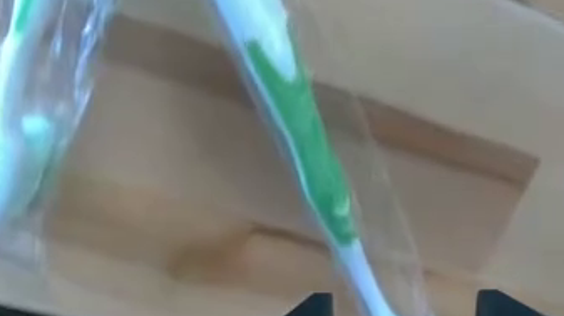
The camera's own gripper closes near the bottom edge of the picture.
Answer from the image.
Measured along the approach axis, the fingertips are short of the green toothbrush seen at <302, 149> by 0.036 m.
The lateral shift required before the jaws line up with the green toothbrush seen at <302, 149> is 0.026 m left.
